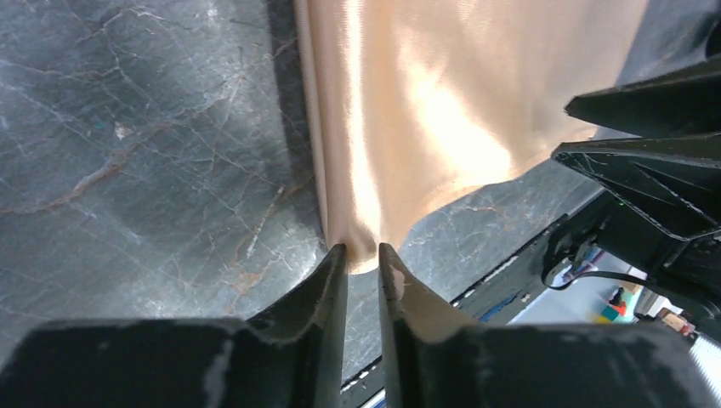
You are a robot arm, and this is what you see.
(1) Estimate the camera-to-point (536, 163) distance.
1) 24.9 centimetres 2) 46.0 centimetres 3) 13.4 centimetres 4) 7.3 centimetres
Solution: 1)
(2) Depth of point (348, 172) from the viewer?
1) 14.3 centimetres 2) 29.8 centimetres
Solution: 1)
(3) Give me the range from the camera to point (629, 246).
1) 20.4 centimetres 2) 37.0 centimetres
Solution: 2)
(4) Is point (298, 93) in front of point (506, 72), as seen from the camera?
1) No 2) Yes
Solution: 2)
